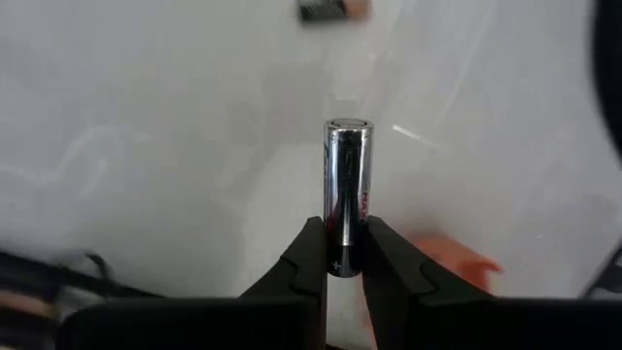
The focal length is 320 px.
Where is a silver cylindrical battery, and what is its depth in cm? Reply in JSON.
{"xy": [349, 190], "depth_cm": 8.7}
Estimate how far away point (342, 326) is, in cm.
29.8
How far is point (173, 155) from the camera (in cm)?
23.6
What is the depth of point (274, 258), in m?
0.270
